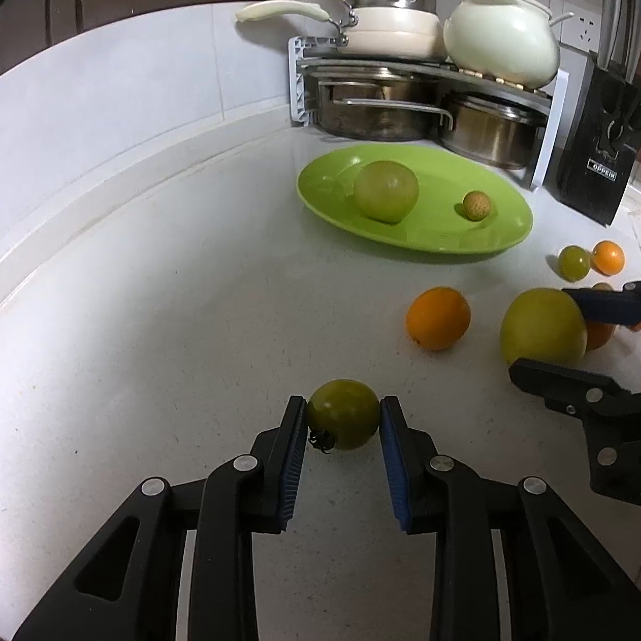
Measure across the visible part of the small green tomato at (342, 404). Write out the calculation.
Physical span ≈ 2.7 cm
Edges: (340, 379), (346, 450)
Apparent span = √((346 - 340)² + (450 - 379)²) = 71 px
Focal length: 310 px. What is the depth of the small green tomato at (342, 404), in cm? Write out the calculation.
Distance = focal length × physical span / apparent span = 310 × 2.7 / 71 = 11.8 cm
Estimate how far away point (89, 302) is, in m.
0.191
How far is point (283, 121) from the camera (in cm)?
44.0
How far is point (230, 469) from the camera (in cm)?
7.1
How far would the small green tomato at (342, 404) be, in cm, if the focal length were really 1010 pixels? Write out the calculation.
Distance = focal length × physical span / apparent span = 1010 × 2.7 / 71 = 38.4 cm
